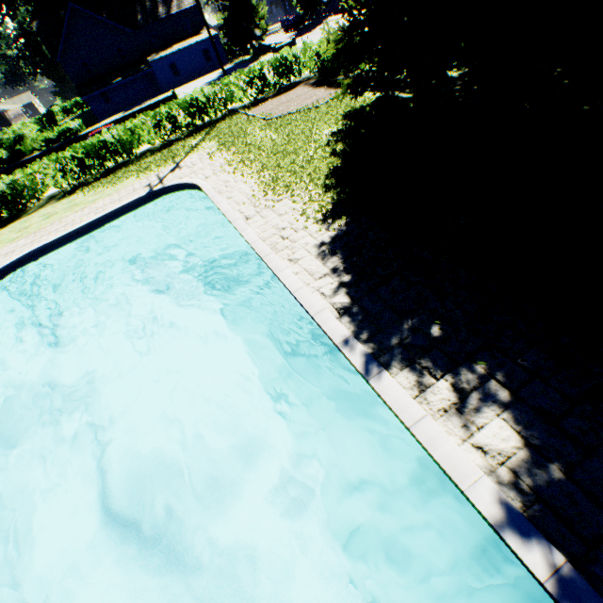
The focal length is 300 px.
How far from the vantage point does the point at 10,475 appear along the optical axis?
834 cm

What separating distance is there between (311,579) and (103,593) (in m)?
4.05

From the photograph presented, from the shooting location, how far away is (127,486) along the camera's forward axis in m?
7.01

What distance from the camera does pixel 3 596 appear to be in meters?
6.12

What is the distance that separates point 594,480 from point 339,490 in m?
3.81

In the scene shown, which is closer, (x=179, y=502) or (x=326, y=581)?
(x=326, y=581)

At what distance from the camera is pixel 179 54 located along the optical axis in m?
40.8

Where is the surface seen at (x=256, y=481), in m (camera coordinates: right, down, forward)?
(-0.92, 3.70, 6.19)

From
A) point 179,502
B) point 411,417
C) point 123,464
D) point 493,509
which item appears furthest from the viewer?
point 123,464

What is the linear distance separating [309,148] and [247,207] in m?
3.94

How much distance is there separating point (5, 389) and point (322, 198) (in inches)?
512

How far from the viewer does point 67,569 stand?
6.12 metres

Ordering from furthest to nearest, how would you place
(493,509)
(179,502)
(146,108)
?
(146,108)
(179,502)
(493,509)

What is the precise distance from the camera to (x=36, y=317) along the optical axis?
13.4m

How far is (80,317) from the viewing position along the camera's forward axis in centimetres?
1364

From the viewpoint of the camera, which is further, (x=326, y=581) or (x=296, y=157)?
(x=296, y=157)

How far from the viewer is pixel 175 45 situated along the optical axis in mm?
41781

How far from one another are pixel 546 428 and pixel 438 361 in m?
1.37

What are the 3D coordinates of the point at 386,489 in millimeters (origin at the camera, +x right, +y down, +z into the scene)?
(1527, 3366, 5398)

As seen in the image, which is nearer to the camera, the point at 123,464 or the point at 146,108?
the point at 123,464

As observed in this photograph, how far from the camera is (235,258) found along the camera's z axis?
516 inches

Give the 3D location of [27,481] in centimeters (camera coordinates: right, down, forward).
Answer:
(-726, 479, 800)

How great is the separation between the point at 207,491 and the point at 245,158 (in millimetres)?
11886
